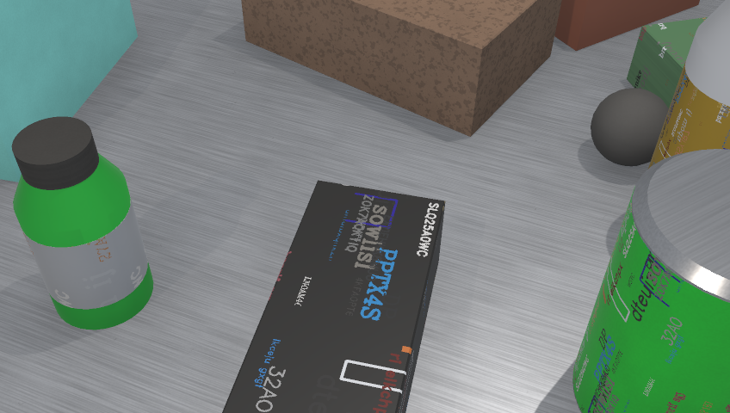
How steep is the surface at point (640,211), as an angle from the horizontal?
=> 45 deg
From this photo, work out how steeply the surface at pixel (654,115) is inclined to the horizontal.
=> 37 deg
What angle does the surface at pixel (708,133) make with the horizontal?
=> 90 deg
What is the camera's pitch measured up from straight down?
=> 46 deg
